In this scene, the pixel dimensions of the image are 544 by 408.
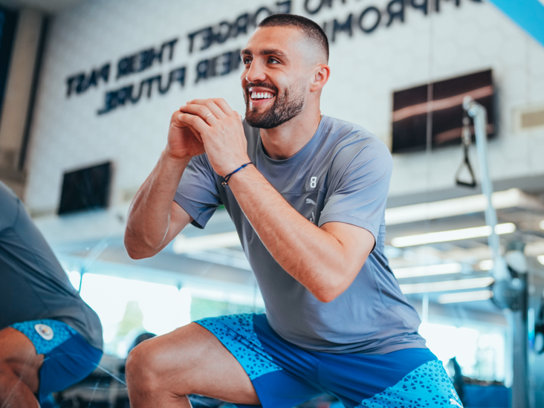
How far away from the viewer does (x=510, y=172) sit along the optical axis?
3.26 meters

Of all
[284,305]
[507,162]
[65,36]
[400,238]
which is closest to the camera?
[284,305]

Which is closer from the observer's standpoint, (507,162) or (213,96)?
(213,96)

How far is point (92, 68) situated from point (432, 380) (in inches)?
49.5

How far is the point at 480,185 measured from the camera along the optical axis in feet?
10.7

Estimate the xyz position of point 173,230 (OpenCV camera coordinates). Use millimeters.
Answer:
(-224, 59, 1332)

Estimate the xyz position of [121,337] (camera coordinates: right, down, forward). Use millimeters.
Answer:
(-400, 354, 1561)

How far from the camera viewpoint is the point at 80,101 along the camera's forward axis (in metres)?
1.67

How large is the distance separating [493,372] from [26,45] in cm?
288

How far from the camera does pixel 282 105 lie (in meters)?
1.27

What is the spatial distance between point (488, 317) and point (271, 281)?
2395 mm

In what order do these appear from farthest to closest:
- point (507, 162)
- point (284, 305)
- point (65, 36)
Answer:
point (507, 162)
point (65, 36)
point (284, 305)

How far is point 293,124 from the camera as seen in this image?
1314 millimetres

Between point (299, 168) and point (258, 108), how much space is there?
0.16m

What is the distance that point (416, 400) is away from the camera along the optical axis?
122 cm

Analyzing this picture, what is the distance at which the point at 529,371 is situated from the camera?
3364 mm

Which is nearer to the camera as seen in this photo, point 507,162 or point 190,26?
point 190,26

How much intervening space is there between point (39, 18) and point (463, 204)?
2.46 metres

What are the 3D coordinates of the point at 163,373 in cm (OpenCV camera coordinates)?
(-22, 35, 120)

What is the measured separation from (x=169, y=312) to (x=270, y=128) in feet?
2.08

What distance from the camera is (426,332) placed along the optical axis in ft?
8.55

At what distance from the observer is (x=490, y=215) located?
3.25 metres

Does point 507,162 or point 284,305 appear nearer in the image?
point 284,305
